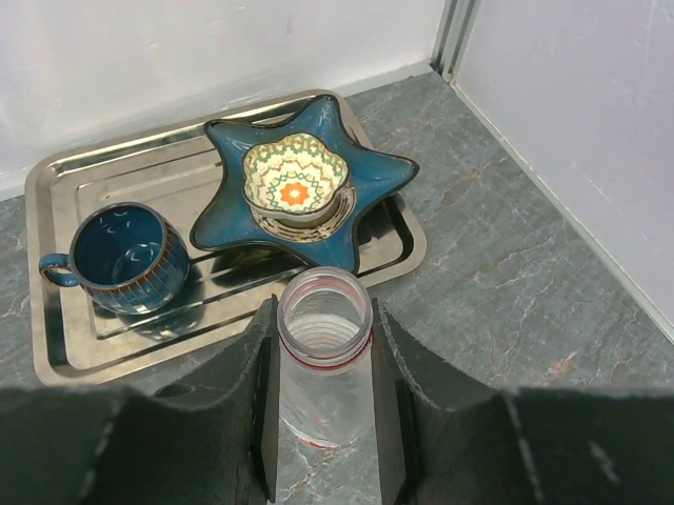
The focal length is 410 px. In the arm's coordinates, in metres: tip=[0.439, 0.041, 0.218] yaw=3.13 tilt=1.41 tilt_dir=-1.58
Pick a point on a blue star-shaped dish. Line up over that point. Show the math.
Blue star-shaped dish: at (225, 225)
Spot straight below the gripper: (329, 310)
Gap right in the picture ≈ -0.095 m
Gap up in the picture ≈ 0.157 m
Picture right, in the arm's axes = (cos(yaw), sin(yaw)) = (cos(3.13), sin(3.13)) = (-1.000, 0.012)
Picture up, in the arm's axes = (-sin(yaw), cos(yaw)) = (-0.012, -1.000)
Move = gap right * picture right + gap up * picture up = -0.095 * (-1.000, 0.012) + 0.157 * (-0.012, -1.000) = (0.093, -0.158) m
Target = tip + move = (0.439, 0.041) + (0.093, -0.158) = (0.532, -0.117) m
Length of the move = sqrt(0.093^2 + (-0.158)^2) = 0.183 m
Lined up before the move (within 0.02 m)? 0.183 >= 0.02, so no
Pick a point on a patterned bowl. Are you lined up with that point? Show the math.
Patterned bowl: at (296, 179)
Spot straight below the gripper: (329, 310)
Gap right in the picture ≈ -0.032 m
Gap up in the picture ≈ 0.206 m
Picture right, in the arm's axes = (cos(yaw), sin(yaw)) = (cos(3.13), sin(3.13)) = (-1.000, 0.012)
Picture up, in the arm's axes = (-sin(yaw), cos(yaw)) = (-0.012, -1.000)
Move = gap right * picture right + gap up * picture up = -0.032 * (-1.000, 0.012) + 0.206 * (-0.012, -1.000) = (0.030, -0.206) m
Target = tip + move = (0.439, 0.041) + (0.030, -0.206) = (0.469, -0.165) m
Length of the move = sqrt(0.030^2 + (-0.206)^2) = 0.208 m
Lined up (within 0.02 m)? 0.208 >= 0.02, so no
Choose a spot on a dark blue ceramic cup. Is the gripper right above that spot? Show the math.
Dark blue ceramic cup: at (127, 258)
Spot straight below the gripper: (329, 310)
Gap right in the picture ≈ -0.183 m
Gap up in the picture ≈ 0.129 m
Picture right, in the arm's axes = (cos(yaw), sin(yaw)) = (cos(3.13), sin(3.13)) = (-1.000, 0.012)
Picture up, in the arm's axes = (-sin(yaw), cos(yaw)) = (-0.012, -1.000)
Move = gap right * picture right + gap up * picture up = -0.183 * (-1.000, 0.012) + 0.129 * (-0.012, -1.000) = (0.181, -0.131) m
Target = tip + move = (0.439, 0.041) + (0.181, -0.131) = (0.620, -0.090) m
Length of the move = sqrt(0.181^2 + (-0.131)^2) = 0.223 m
Lined up (within 0.02 m)? 0.223 >= 0.02, so no
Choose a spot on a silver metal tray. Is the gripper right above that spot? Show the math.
Silver metal tray: at (166, 168)
Spot straight below the gripper: (329, 310)
Gap right in the picture ≈ -0.175 m
Gap up in the picture ≈ 0.246 m
Picture right, in the arm's axes = (cos(yaw), sin(yaw)) = (cos(3.13), sin(3.13)) = (-1.000, 0.012)
Picture up, in the arm's axes = (-sin(yaw), cos(yaw)) = (-0.012, -1.000)
Move = gap right * picture right + gap up * picture up = -0.175 * (-1.000, 0.012) + 0.246 * (-0.012, -1.000) = (0.172, -0.248) m
Target = tip + move = (0.439, 0.041) + (0.172, -0.248) = (0.611, -0.207) m
Length of the move = sqrt(0.172^2 + (-0.248)^2) = 0.302 m
Lined up (within 0.02 m)? 0.302 >= 0.02, so no
